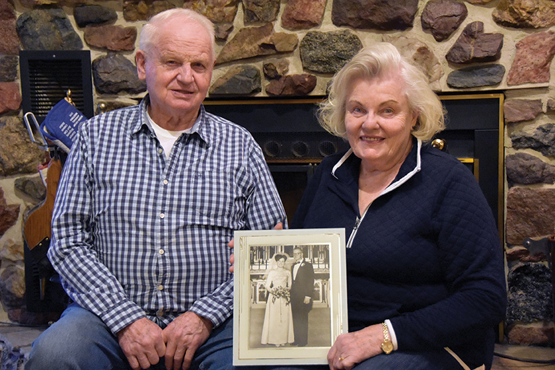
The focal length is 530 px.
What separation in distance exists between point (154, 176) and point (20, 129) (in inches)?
49.7

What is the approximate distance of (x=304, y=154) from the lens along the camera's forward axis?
240 cm

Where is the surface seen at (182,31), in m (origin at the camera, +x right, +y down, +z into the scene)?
(-0.29, -0.47, 1.61)

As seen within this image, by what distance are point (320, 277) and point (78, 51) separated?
5.57 feet

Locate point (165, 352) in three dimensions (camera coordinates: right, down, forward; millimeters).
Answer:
(-297, 444, 1407)

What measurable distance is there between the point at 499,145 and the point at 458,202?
3.46 ft

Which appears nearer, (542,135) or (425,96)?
(425,96)

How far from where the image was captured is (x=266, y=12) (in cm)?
229

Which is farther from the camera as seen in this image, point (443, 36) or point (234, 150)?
point (443, 36)

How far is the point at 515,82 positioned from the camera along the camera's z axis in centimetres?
213

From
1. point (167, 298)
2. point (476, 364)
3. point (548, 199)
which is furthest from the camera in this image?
point (548, 199)

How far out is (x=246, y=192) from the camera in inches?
64.4

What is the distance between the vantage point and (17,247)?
2.49 metres

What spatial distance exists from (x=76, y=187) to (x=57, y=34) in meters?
1.18

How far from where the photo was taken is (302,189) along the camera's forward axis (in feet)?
8.13

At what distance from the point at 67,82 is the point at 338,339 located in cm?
183

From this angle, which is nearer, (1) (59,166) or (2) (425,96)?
(2) (425,96)

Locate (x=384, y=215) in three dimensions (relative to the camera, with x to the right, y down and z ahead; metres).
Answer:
(0.27, 0.08, 1.35)

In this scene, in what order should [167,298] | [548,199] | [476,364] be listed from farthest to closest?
[548,199], [167,298], [476,364]

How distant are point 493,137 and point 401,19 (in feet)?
2.02

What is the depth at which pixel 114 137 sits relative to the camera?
160 centimetres

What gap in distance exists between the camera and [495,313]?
1.20 metres

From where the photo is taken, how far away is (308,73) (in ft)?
7.53
